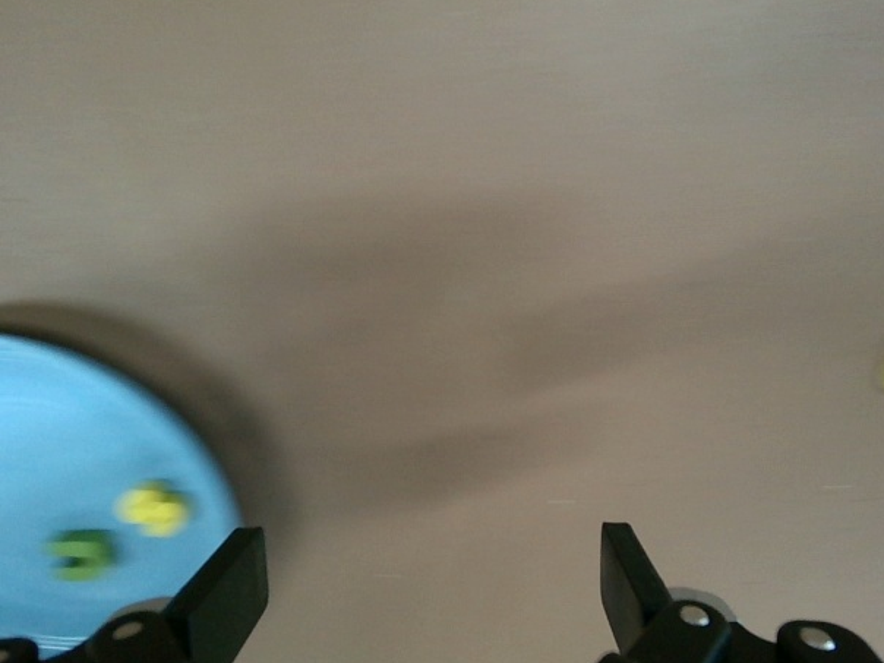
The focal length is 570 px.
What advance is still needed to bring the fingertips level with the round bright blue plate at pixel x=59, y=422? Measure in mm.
83mm
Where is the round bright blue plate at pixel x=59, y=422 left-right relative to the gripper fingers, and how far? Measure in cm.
17.1cm left
